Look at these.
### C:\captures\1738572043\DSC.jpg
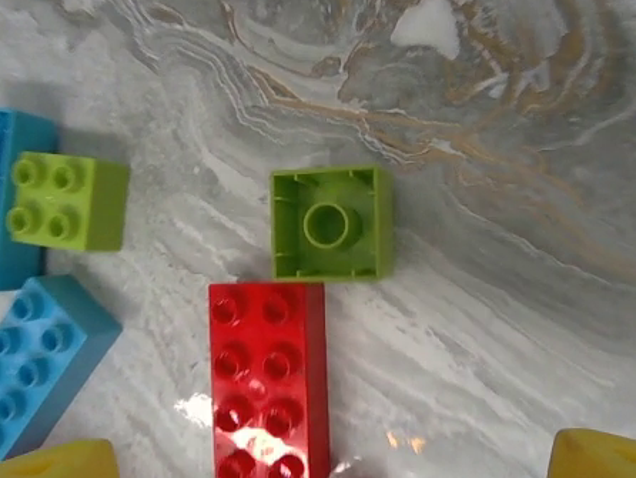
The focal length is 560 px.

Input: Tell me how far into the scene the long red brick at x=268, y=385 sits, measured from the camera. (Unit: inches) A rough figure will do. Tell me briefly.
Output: Roughly 6 inches.
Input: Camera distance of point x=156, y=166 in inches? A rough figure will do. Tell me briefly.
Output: 8 inches.
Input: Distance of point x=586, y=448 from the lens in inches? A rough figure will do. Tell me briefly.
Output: Roughly 3 inches from the viewpoint.
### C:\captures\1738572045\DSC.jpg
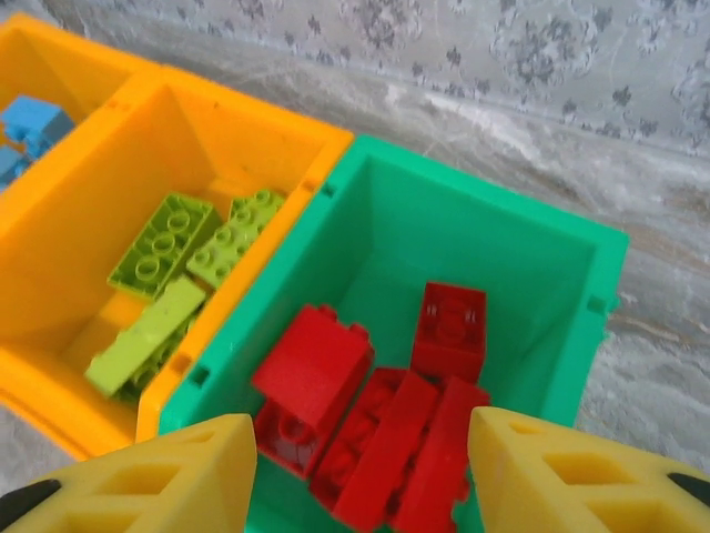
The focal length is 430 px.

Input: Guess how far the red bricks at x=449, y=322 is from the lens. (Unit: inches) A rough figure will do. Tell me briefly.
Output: Looks like 8 inches.
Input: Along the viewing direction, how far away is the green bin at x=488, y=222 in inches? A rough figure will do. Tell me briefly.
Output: Looks like 7 inches.
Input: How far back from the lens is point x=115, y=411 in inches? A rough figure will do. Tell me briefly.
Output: 7 inches or so.
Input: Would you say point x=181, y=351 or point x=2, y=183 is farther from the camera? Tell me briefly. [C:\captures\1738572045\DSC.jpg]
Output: It's point x=2, y=183.
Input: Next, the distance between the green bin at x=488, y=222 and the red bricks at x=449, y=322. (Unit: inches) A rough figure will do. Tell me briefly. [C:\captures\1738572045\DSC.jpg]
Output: It comes to 2 inches.
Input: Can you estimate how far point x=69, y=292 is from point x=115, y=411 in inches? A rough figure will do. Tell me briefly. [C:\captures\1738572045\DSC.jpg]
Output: Best guess: 3 inches.
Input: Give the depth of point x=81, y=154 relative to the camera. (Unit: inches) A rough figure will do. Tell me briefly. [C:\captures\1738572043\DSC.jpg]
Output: 8 inches, roughly.
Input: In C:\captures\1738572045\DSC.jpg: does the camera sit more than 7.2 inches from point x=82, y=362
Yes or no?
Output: Yes
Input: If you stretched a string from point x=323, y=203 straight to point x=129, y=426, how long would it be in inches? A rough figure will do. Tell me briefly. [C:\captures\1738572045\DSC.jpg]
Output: Around 5 inches.
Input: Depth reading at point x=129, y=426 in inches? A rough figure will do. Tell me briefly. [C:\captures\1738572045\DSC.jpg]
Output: Somewhere near 7 inches.
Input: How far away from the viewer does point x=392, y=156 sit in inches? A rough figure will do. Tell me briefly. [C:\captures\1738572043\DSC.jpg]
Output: Approximately 7 inches.
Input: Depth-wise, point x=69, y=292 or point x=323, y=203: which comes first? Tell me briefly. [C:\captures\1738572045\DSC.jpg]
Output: Point x=323, y=203 is nearer the lens.
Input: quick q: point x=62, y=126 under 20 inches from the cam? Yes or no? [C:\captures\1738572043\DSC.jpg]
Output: Yes
